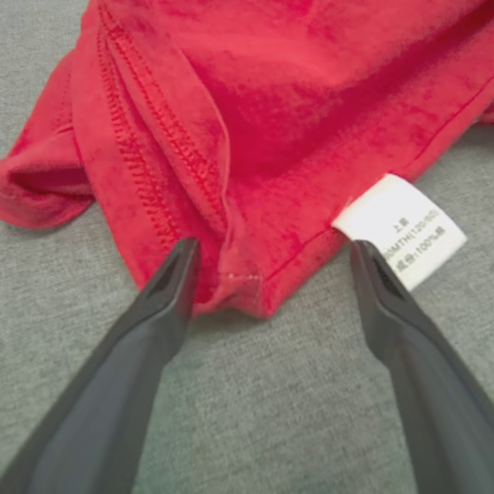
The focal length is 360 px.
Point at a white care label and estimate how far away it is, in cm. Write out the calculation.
Location: (392, 217)
Edges: (361, 195), (442, 264)
Span in the image = sqrt((442 - 361)^2 + (264 - 195)^2) = 106 px
Actual span ≈ 3.0 cm
Depth = focal length * actual span / span in the image = 360 * 3.0 / 106 = 10.2 cm
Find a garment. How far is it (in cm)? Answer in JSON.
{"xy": [249, 91], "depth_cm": 11.3}
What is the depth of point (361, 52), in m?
0.115
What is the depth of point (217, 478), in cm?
8.5
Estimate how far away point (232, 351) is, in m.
0.100
